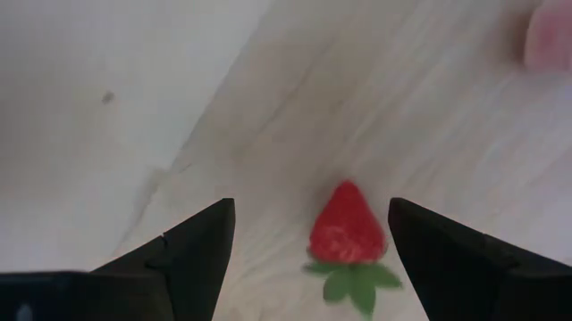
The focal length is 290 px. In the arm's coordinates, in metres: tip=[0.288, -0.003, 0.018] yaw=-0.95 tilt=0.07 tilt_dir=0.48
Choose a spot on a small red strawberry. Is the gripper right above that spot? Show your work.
Small red strawberry: at (348, 234)
Spot straight below the gripper: (309, 189)
Offset right in the picture ≈ 0.016 m
Offset up in the picture ≈ -0.016 m
Picture right, in the arm's axes = (cos(yaw), sin(yaw)) = (cos(-0.95), sin(-0.95)) = (0.582, -0.813)
Picture up, in the arm's axes = (-sin(yaw), cos(yaw)) = (0.813, 0.582)
Move = offset right * picture right + offset up * picture up = 0.016 * (0.582, -0.813) + (-0.016) * (0.813, 0.582) = (-0.004, -0.022) m
New position = tip + move = (0.288, -0.003) + (-0.004, -0.022) = (0.284, -0.025) m
Distance to move = sqrt((-0.004)^2 + (-0.022)^2) = 0.022 m
Lined up (within 0.02 m)? 0.022 >= 0.02, so no
